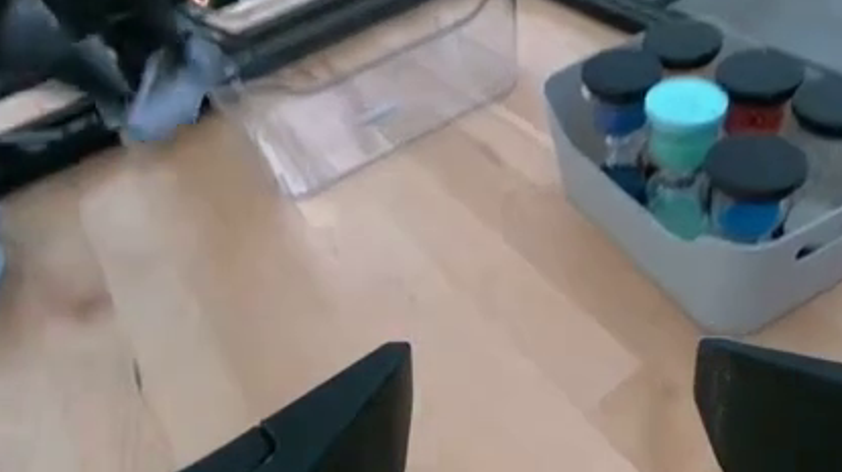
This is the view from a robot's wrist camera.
Q1. Please estimate how far the white bin located at [716, 287] lies ahead of the gripper tips along its pointing axis. Answer in m. Roughly is fine.
A1. 0.22

Q2. Which way is the white bin located at [716, 287] from the gripper, left or right?
A2. right

